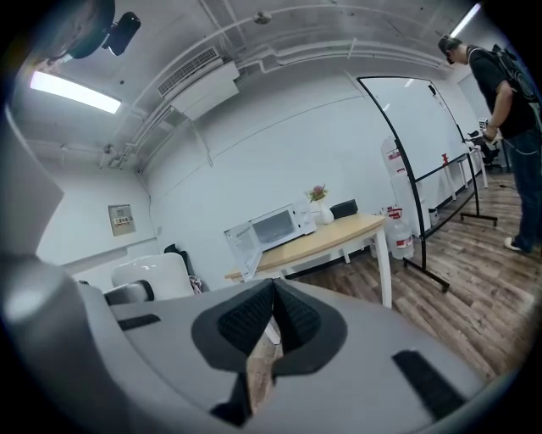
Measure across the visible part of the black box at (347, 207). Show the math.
True size ≈ 20.1 cm
Endpoints: (332, 213), (357, 205)
Size in pixels = √((357 − 332)² + (213 − 205)²) = 26 px
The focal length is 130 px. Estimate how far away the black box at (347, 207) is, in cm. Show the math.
Depth = focal length × true size ÷ size in pixels = 130 × 20.1 ÷ 26 = 100.5 cm
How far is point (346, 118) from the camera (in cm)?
141.6
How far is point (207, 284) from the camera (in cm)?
210.3
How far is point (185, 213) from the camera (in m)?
2.03
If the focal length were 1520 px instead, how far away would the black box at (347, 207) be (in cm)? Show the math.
Depth = focal length × true size ÷ size in pixels = 1520 × 20.1 ÷ 26 = 1175.1 cm
